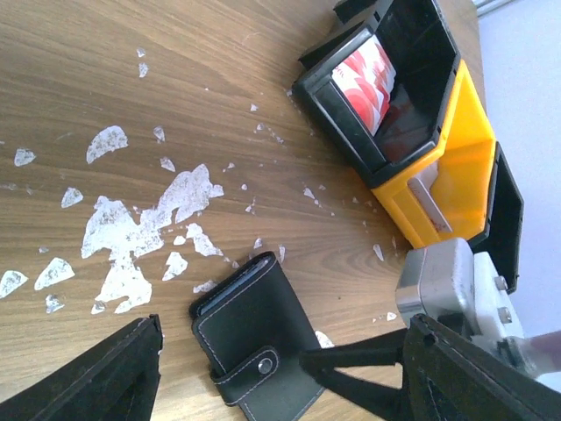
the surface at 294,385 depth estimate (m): 0.236
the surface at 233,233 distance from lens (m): 0.239
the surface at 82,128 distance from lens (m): 0.181
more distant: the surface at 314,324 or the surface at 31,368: surface at 314,324
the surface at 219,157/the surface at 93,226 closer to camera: surface at 93,226
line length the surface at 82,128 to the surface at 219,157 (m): 0.085
